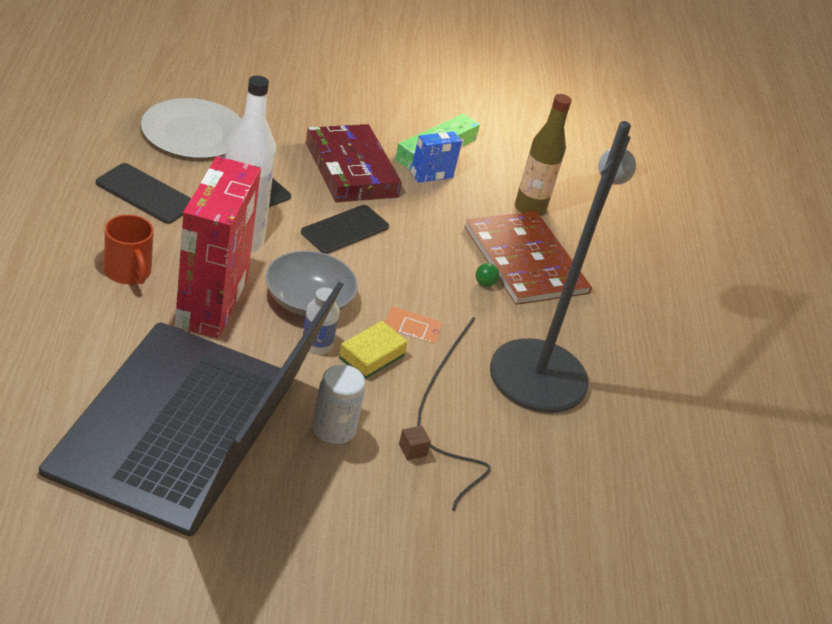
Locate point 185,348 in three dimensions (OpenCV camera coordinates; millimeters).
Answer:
(-335, 54, 1821)

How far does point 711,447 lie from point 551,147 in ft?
1.949

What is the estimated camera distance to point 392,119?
240.2 cm

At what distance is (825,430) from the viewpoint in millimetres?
1959

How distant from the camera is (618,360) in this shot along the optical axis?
78.52 inches

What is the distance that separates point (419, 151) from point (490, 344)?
444mm

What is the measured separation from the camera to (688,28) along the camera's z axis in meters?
2.918

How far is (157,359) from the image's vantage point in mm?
1795

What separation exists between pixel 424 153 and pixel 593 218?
0.570 metres

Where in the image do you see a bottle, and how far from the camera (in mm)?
[329, 326], 1845 mm

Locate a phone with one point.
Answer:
(344, 228)

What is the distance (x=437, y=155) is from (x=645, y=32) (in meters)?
0.877

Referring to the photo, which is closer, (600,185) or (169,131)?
(600,185)

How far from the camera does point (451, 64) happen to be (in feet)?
8.518

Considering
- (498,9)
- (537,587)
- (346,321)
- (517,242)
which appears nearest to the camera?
(537,587)

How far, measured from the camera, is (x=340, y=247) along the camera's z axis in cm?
207.2

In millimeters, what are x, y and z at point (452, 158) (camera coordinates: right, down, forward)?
(67, -278, 2255)

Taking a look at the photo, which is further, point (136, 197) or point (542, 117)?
point (542, 117)

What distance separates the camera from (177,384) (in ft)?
5.792
